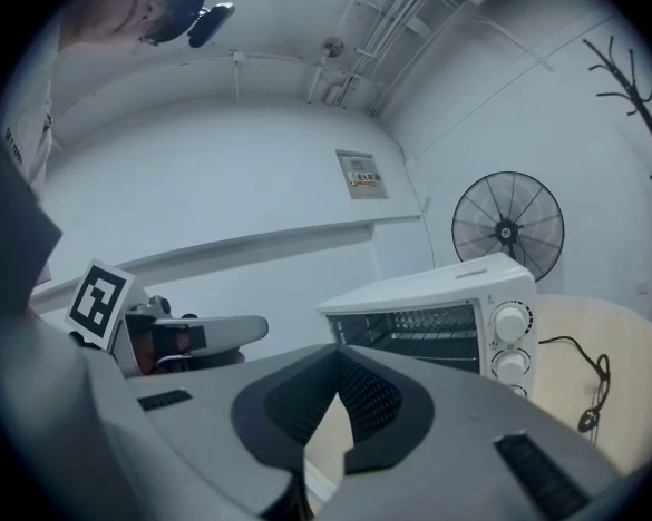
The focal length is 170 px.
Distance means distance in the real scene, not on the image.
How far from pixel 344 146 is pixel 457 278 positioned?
69.83 inches

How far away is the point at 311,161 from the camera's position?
1.349 metres

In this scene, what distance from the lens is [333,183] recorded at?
4.508 feet

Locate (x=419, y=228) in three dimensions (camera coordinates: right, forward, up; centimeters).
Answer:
(100.7, 162.9, 34.5)

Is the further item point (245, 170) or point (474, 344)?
point (245, 170)

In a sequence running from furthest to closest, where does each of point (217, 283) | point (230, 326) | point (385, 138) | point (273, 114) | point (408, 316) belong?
point (385, 138)
point (273, 114)
point (217, 283)
point (408, 316)
point (230, 326)

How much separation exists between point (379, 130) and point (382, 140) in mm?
201

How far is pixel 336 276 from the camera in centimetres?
138.0

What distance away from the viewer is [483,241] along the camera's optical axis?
908mm

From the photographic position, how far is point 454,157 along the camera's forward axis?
1200 mm

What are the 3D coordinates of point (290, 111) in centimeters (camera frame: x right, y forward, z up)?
(-40.3, 141.3, 157.0)

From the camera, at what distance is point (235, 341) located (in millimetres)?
145

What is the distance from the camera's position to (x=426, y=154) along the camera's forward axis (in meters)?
1.458

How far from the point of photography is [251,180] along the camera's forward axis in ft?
3.777

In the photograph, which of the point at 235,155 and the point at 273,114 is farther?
the point at 273,114

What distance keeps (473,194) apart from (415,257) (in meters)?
0.801

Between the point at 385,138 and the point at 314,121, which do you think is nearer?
the point at 314,121

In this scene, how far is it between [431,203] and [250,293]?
191.9 cm

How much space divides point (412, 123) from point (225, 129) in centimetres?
197.7

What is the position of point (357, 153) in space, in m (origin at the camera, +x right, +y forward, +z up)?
(0.315, 1.562, 1.136)

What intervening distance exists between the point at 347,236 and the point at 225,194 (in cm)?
104.1

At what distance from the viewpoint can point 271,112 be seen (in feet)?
4.385

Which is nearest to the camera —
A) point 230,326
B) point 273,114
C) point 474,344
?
point 230,326
